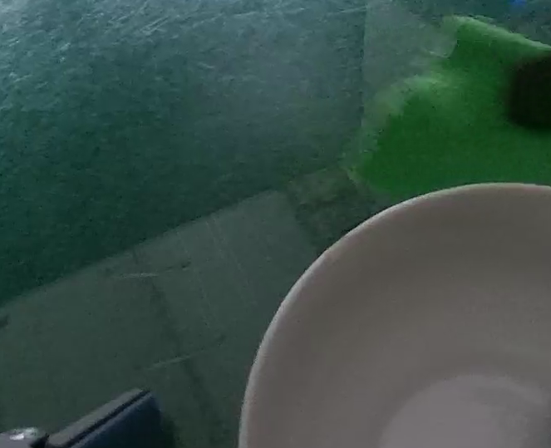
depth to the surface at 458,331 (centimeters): 14.0
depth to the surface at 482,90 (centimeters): 16.8
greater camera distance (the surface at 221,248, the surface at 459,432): surface at 221,248
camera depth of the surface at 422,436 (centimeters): 13.4
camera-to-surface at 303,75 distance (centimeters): 22.5
